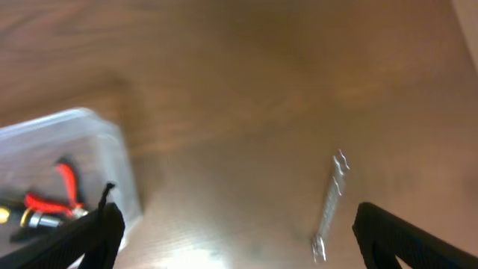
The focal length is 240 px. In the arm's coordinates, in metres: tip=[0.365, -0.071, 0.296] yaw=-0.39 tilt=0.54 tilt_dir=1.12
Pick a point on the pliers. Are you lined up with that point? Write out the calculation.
Pliers: at (43, 205)
Going straight down, the gripper lands at: (230, 175)
Offset right in the image ≈ -0.291 m
Offset up in the image ≈ -0.049 m
Image right, in the arm's axes = (cos(yaw), sin(yaw)) = (cos(-0.39), sin(-0.39)) = (0.925, -0.380)
Image up, in the arm's axes = (-sin(yaw), cos(yaw)) = (0.380, 0.925)
Move = offset right · image right + offset up · image up = -0.291 · (0.925, -0.380) + (-0.049) · (0.380, 0.925) = (-0.288, 0.065) m
Goal = tip + move = (0.365, -0.071) + (-0.288, 0.065) = (0.077, -0.006) m
Length of the move = √((-0.288)² + 0.065²) = 0.295 m
Lined up (within 0.02 m)? 0.295 ≥ 0.02, so no
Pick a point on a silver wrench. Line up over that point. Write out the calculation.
Silver wrench: at (336, 190)
Going straight down, the gripper lands at: (230, 175)
Offset right in the image ≈ 0.180 m
Offset up in the image ≈ -0.024 m
Image right, in the arm's axes = (cos(yaw), sin(yaw)) = (cos(-0.39), sin(-0.39)) = (0.925, -0.380)
Image up, in the arm's axes = (-sin(yaw), cos(yaw)) = (0.380, 0.925)
Move = offset right · image right + offset up · image up = 0.180 · (0.925, -0.380) + (-0.024) · (0.380, 0.925) = (0.157, -0.091) m
Goal = tip + move = (0.365, -0.071) + (0.157, -0.091) = (0.522, -0.162) m
Length of the move = √(0.157² + (-0.091)²) = 0.181 m
Lined up already (within 0.02 m)? 0.181 ≥ 0.02, so no
